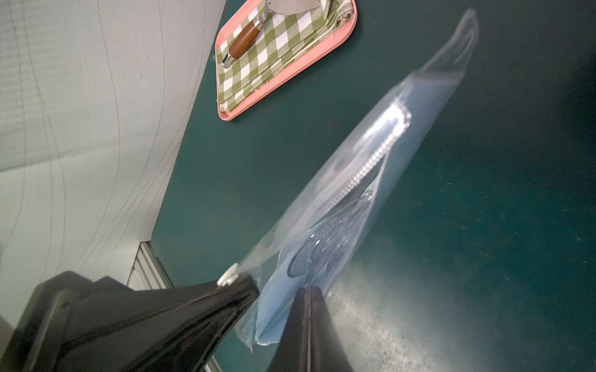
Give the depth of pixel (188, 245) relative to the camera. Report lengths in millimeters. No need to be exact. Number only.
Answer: 449
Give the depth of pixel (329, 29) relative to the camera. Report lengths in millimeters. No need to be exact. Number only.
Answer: 315
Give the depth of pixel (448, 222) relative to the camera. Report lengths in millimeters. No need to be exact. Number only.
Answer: 205
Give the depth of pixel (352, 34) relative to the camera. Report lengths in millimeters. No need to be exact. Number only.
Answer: 300
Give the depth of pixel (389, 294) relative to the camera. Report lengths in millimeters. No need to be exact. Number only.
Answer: 224
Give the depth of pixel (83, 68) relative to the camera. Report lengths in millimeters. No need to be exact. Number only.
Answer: 379
